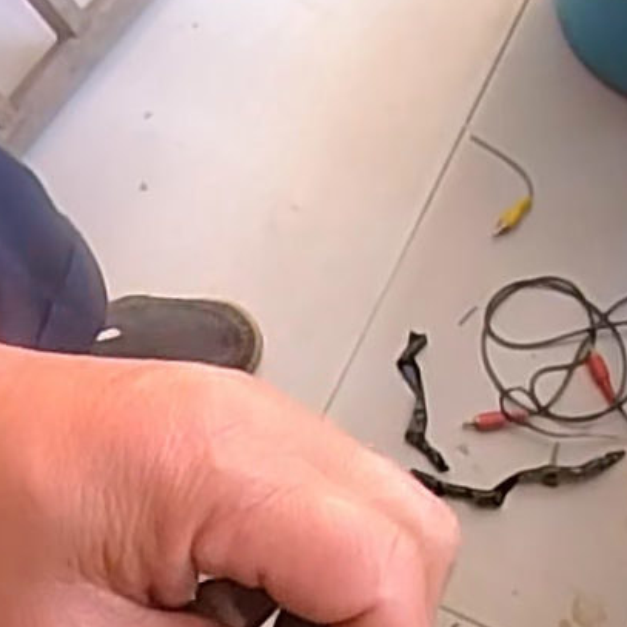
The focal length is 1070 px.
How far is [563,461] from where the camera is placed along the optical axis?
76.8 centimetres

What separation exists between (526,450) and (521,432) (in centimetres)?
1.4

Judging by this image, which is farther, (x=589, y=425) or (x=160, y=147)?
(x=160, y=147)

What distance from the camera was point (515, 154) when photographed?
86.8 cm

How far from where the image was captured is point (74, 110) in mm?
854

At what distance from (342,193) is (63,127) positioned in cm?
22.6

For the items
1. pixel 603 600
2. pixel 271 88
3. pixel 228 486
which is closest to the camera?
pixel 228 486

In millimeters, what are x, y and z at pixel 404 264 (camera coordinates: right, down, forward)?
(69, -37, 823)

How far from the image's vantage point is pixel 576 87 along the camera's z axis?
90.2 centimetres

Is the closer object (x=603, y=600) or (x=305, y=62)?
(x=603, y=600)

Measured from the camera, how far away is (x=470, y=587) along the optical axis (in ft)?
2.406

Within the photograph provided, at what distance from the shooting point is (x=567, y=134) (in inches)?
34.75

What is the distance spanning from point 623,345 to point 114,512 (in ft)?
2.193

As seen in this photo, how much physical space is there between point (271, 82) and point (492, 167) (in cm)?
19.5

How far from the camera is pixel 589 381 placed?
0.789 metres

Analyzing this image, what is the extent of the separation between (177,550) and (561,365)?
0.641 m

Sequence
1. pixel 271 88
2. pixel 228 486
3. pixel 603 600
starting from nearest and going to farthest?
pixel 228 486, pixel 603 600, pixel 271 88

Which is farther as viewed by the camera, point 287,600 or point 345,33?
point 345,33

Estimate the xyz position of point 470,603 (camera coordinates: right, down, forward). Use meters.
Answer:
(0.108, 0.199, 0.731)

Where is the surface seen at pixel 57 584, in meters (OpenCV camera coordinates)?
(-0.046, 0.048, 0.188)

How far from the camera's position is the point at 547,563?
74.2 centimetres

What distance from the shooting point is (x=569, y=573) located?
74.0 cm

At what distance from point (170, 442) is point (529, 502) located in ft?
1.991
